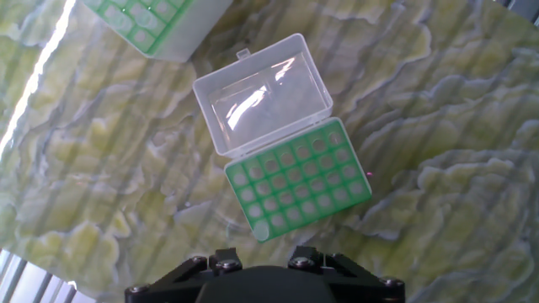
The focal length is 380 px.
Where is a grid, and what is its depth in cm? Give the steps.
Location: (298, 182)
Opposite edges: (242, 207), (354, 157)
Apparent size = √((354 − 242)² + (207 − 157)²) = 123 px
Actual size ≈ 12.0 cm
Depth = focal length × actual size ÷ apparent size = 380 × 12.0 ÷ 123 = 37.1 cm
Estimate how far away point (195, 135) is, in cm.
50.4
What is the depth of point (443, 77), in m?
0.480
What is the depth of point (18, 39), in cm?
49.5
